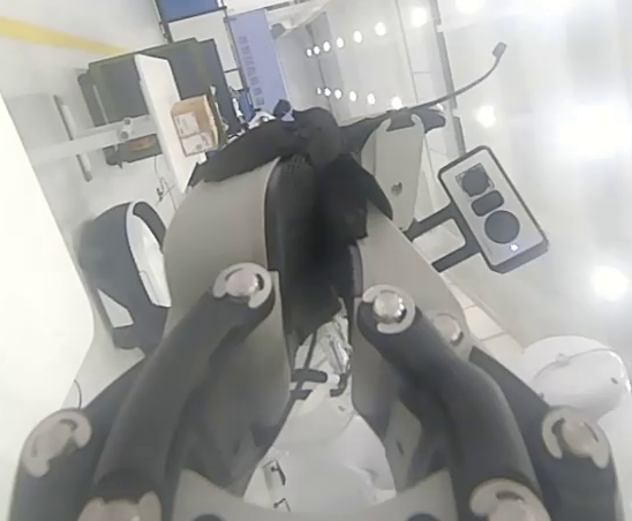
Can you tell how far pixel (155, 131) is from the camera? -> 223.5 centimeters
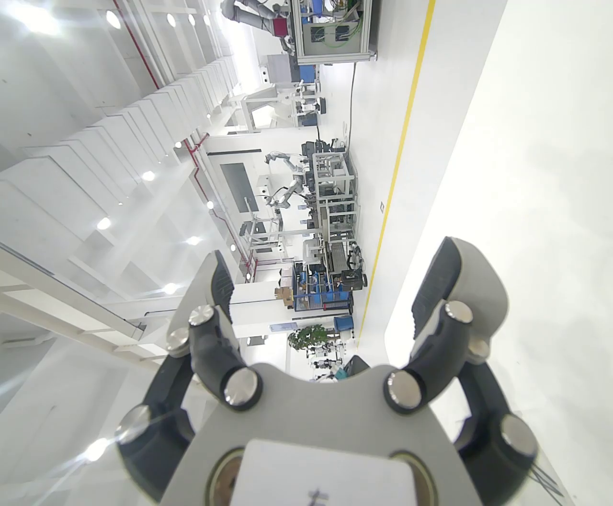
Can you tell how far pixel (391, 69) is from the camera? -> 218.6 centimeters
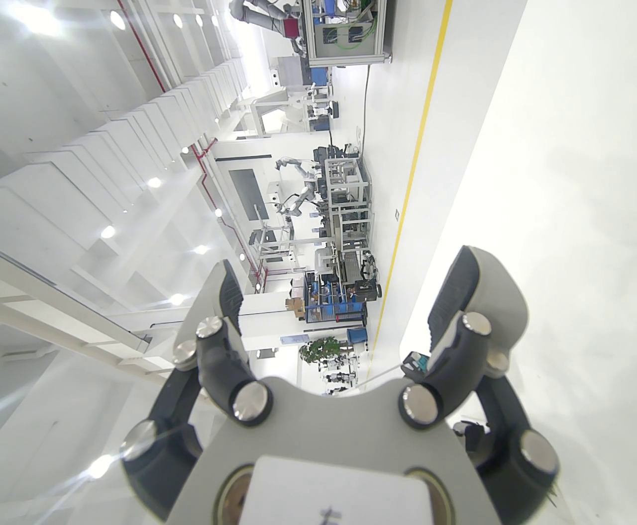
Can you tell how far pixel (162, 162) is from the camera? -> 575.4 centimeters
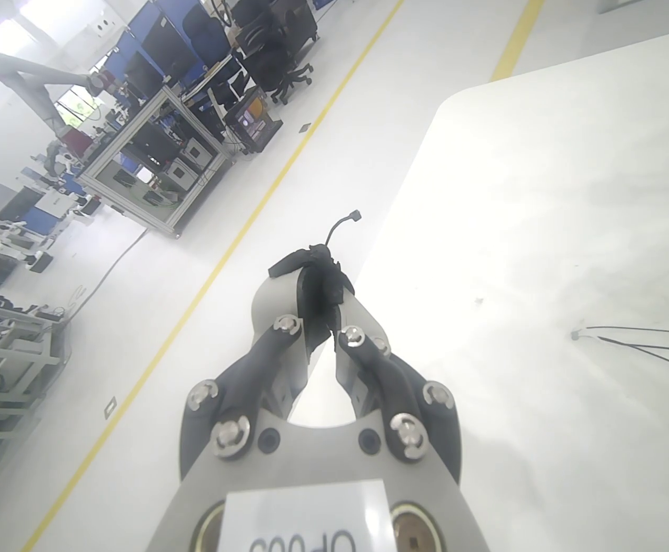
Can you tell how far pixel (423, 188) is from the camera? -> 45.4 centimeters
